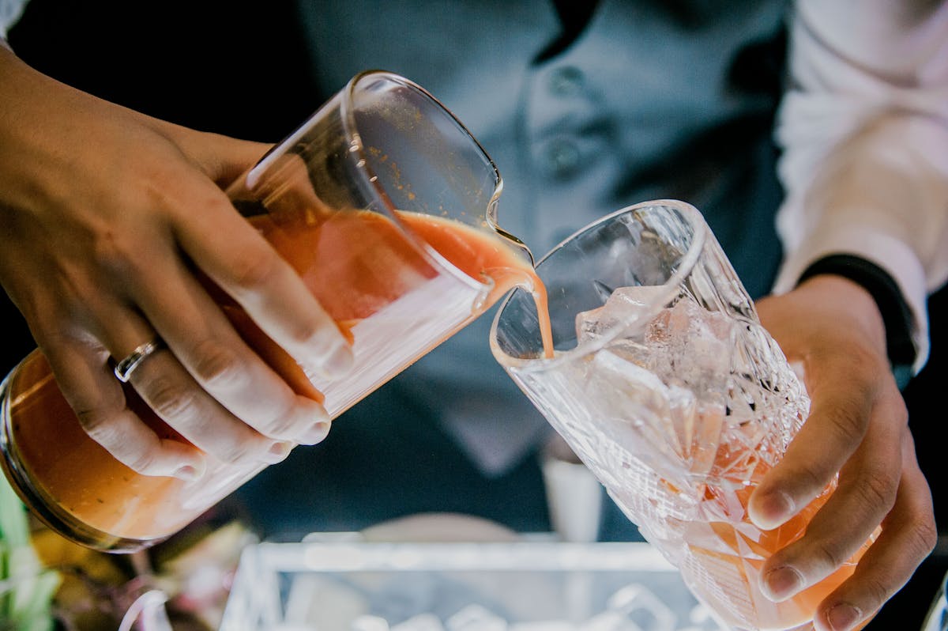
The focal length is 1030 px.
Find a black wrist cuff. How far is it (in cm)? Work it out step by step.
Location: (885, 304)
Edge pixels: (839, 255), (914, 362)
Size in pixels = √((914 − 839)² + (362 − 255)²) = 131 px
Actual size ≈ 6.0 cm
Depth = focal length × actual size / size in pixels = 1030 × 6.0 / 131 = 47.2 cm
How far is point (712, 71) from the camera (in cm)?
57.7
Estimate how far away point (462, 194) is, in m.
0.346
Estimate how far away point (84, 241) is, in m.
0.286
